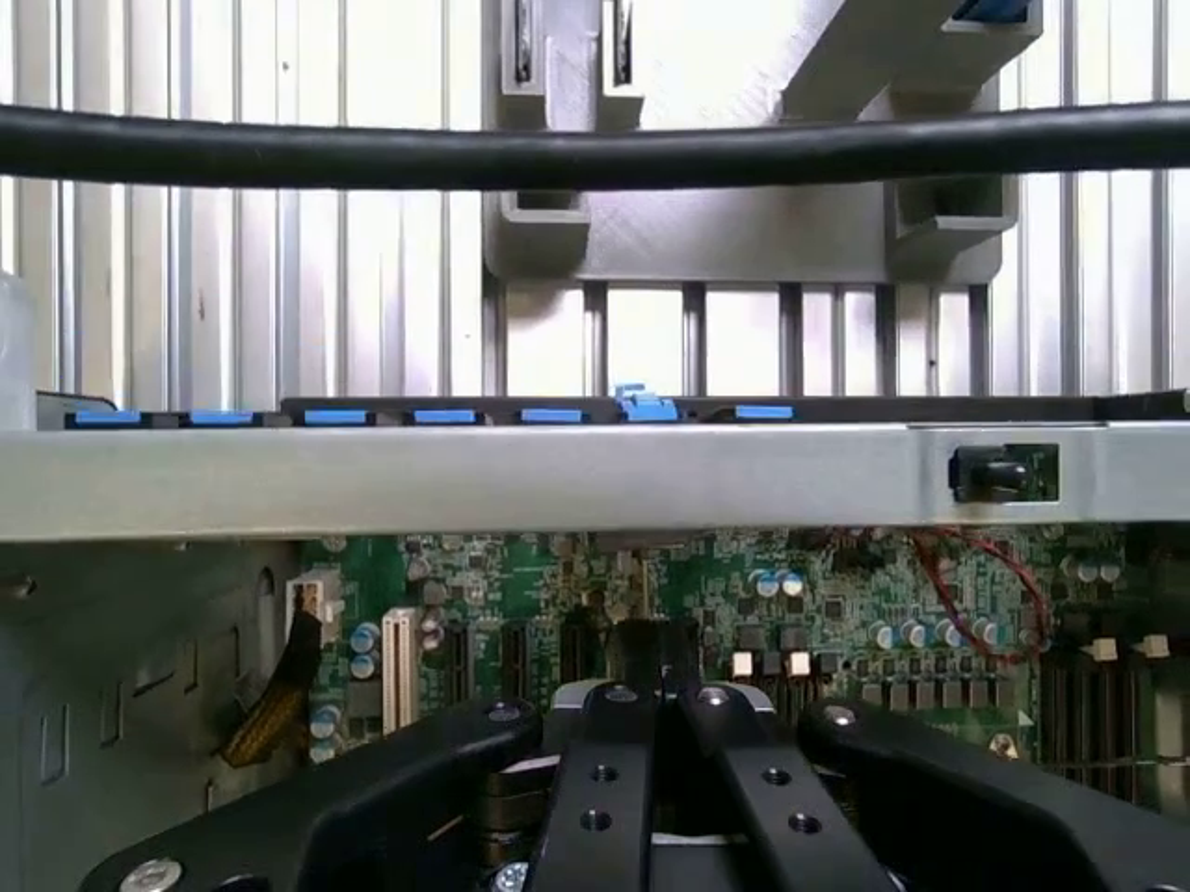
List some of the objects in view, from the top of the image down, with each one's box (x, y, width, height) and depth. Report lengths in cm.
- gray metal bracket: [0, 422, 1190, 119]; 11.2 cm
- green circuit board: [305, 526, 833, 234]; 27.3 cm
- red wire: [911, 528, 138, 137]; 27.2 cm

